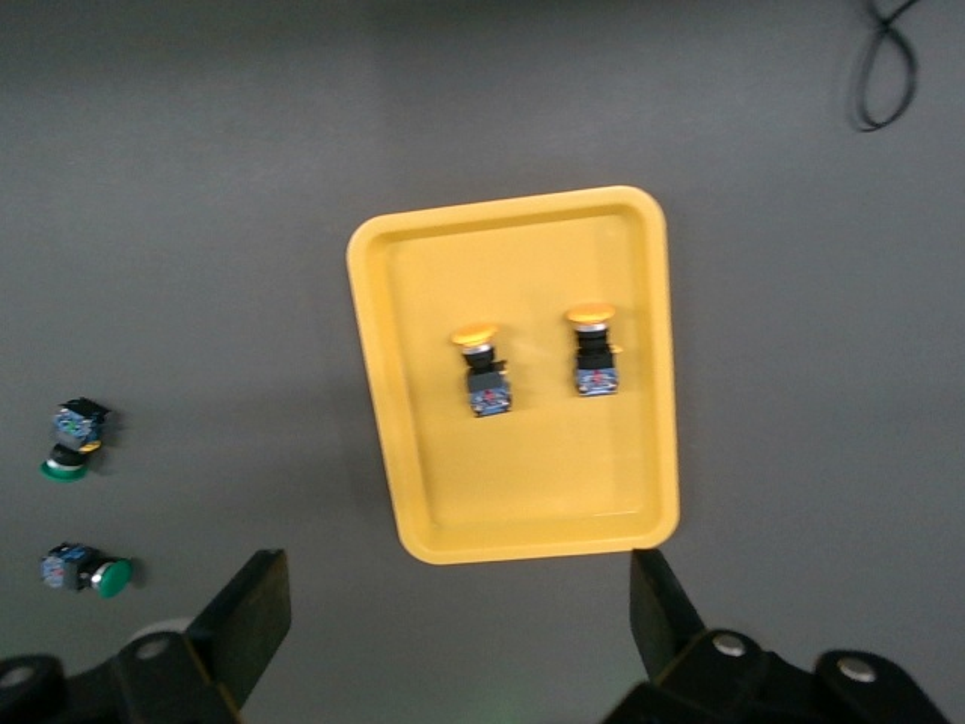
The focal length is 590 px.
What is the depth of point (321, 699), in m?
0.667
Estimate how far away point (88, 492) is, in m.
0.616
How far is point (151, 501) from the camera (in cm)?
61.4
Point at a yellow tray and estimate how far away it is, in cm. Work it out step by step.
Location: (567, 474)
Endpoints: (501, 200), (541, 556)
Apparent size = √((541 - 501)² + (556 - 200)²) = 358 px
Actual size ≈ 33.4 cm
Depth = focal length × actual size / apparent size = 590 × 33.4 / 358 = 55.0 cm
